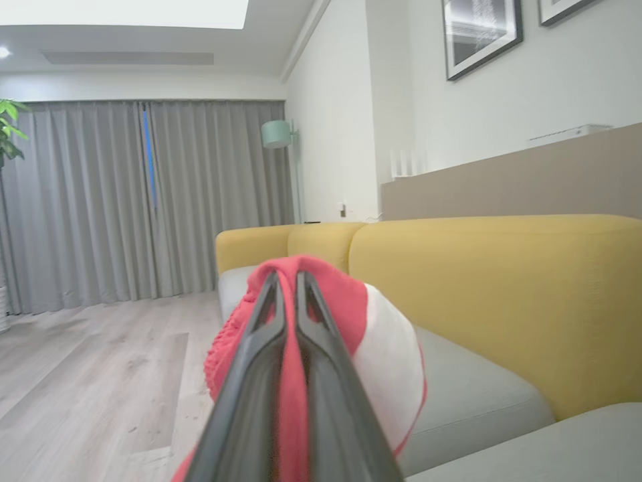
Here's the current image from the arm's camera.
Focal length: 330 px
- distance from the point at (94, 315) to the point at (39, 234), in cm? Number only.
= 105.9
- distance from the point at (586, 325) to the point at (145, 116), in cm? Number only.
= 371.7
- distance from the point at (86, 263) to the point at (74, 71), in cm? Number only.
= 187.5
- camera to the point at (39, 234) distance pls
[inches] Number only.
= 113.1
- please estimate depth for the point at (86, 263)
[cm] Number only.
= 302.5
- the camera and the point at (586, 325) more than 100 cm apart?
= No
